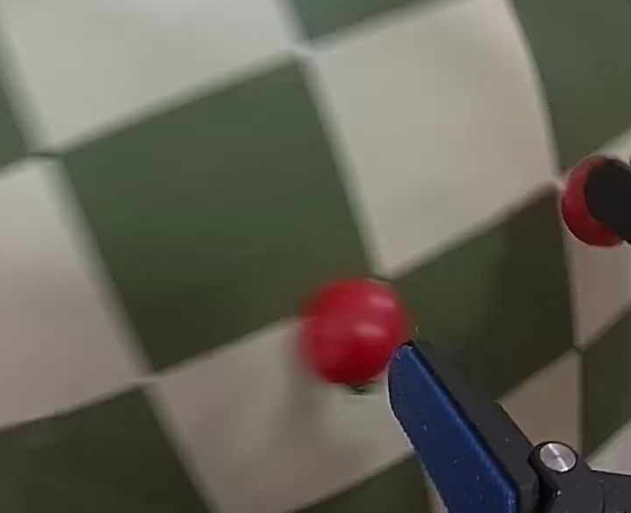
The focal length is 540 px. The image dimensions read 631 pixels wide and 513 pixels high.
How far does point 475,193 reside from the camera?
0.172 m

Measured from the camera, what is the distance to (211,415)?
0.533 feet

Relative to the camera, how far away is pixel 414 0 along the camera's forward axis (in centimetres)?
14.9

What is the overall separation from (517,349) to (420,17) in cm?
12.5

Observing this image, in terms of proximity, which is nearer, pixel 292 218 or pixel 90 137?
pixel 90 137

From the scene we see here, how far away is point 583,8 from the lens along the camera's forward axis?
0.566ft

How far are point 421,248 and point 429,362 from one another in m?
0.071

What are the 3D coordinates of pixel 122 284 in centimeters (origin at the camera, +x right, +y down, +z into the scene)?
(-5.3, 0.8, 14.2)

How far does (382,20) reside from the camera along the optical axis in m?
0.147

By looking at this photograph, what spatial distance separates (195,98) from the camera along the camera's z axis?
5.34 inches

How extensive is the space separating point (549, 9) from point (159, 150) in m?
0.144

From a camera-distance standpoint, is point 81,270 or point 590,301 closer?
point 81,270

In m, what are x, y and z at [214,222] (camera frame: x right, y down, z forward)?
(-0.028, -0.009, 0.146)

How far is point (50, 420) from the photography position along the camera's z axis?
0.480 feet

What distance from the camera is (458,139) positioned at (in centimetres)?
16.5

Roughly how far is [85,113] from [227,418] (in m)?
0.102

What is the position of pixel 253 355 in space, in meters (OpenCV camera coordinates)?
(-0.018, 0.030, 0.161)

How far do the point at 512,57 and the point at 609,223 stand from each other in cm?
6.6

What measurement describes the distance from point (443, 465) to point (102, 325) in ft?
0.328

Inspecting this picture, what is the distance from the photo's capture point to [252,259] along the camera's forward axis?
153 millimetres

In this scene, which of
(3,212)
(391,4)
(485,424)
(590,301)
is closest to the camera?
(485,424)

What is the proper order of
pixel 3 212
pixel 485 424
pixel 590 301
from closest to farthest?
pixel 485 424 < pixel 3 212 < pixel 590 301

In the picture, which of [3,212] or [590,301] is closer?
[3,212]
